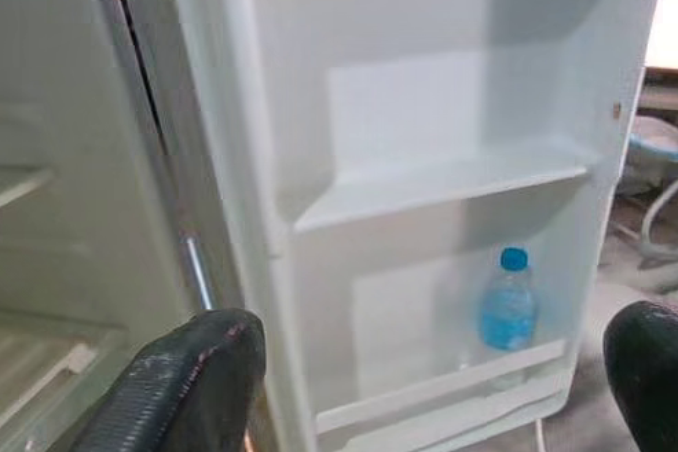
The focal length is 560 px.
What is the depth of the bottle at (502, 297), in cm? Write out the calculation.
Real size ≈ 6.5 cm
Edges: (483, 295), (536, 303)
Apparent size = √((536 - 483)² + (303 - 295)²) = 54 px
Depth = focal length · real size / apparent size = 560 · 6.5 / 54 = 67.4 cm
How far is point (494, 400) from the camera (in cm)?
70.8
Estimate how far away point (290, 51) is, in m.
0.453
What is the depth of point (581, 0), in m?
0.507
